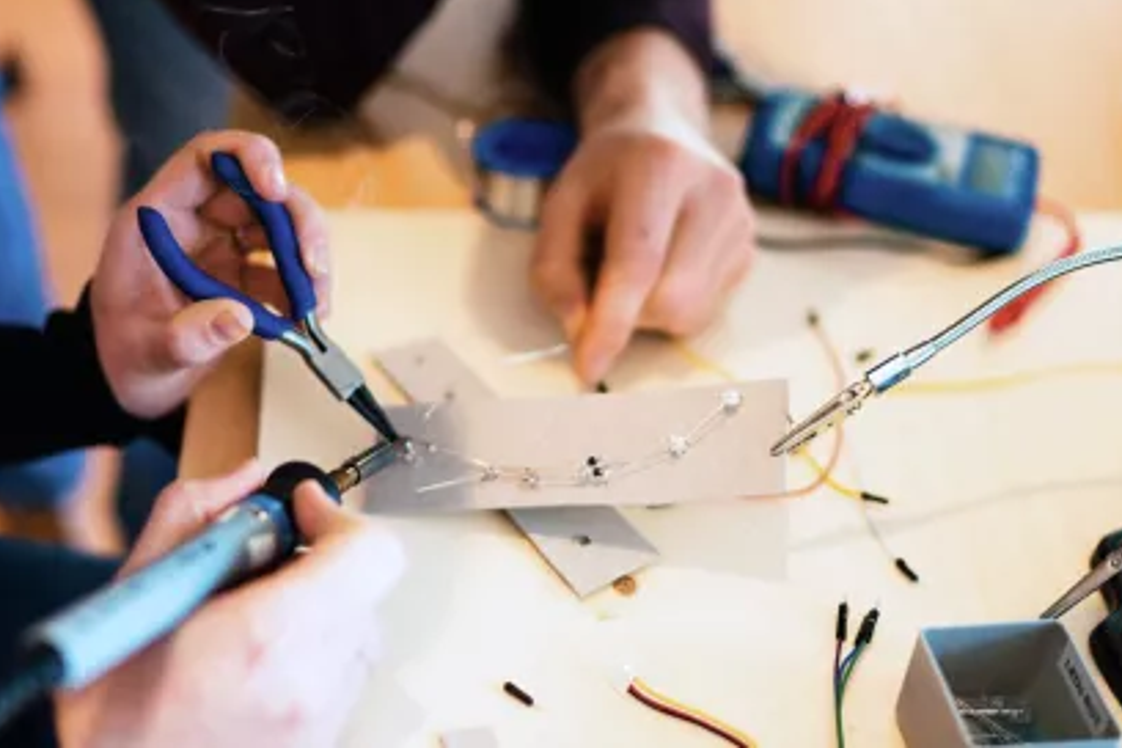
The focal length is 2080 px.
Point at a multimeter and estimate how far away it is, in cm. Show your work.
Location: (903, 174)
Opposite edges: (749, 136), (1035, 204)
Apparent span = √((1035 − 749)² + (204 − 136)²) = 294 px
Physical span ≈ 14.1 cm
Distance from the camera = focal length × physical span ÷ apparent span = 2080 × 14.1 ÷ 294 = 99.8 cm
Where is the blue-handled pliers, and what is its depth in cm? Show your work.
Location: (290, 281)
Opposite edges: (147, 207), (397, 438)
Apparent span = √((397 − 147)² + (438 − 207)²) = 340 px
Physical span ≈ 14.0 cm
Distance from the camera = focal length × physical span ÷ apparent span = 2080 × 14.0 ÷ 340 = 85.6 cm
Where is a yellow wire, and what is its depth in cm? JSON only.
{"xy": [1029, 375], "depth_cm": 92.4}
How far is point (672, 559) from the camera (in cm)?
83.7
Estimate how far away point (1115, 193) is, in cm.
104.4
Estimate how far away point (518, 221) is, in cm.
99.9
